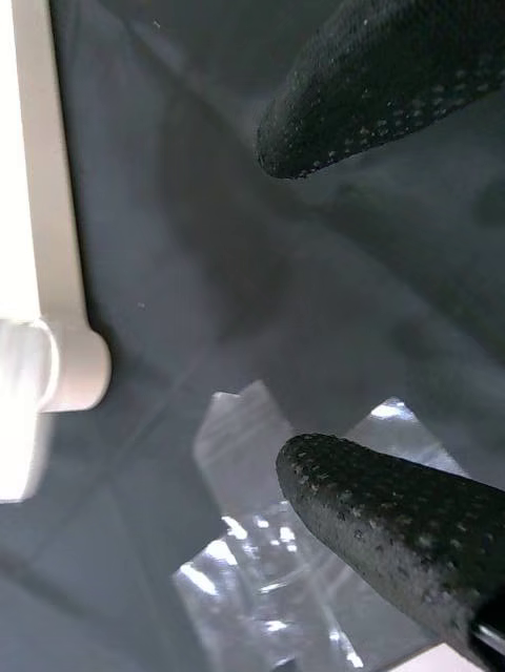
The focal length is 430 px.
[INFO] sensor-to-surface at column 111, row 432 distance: 24.9 centimeters.
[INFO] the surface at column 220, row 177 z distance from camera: 21.8 centimeters.
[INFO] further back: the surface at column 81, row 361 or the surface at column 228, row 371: The surface at column 81, row 361.
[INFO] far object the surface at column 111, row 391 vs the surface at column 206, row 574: The surface at column 111, row 391.
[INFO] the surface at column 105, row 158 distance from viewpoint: 27.9 centimeters.
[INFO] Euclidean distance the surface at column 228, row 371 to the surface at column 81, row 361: 9.7 centimeters.
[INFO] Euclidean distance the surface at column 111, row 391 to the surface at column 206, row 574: 11.4 centimeters.
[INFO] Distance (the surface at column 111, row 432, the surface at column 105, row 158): 17.4 centimeters.
